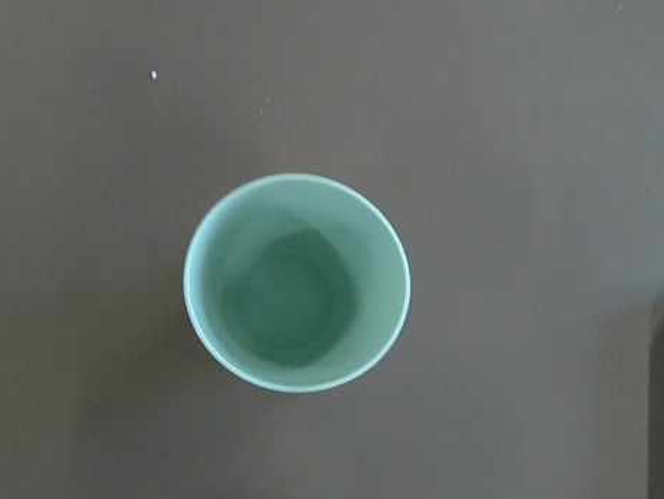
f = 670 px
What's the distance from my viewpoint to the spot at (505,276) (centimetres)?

I'd estimate 34.8 centimetres.

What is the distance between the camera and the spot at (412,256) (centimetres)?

Maybe 34.3 centimetres.

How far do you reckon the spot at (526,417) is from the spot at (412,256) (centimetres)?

Just about 9.8 centimetres.

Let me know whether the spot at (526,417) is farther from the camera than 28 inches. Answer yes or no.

No

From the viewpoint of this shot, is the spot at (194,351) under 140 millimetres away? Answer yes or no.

No

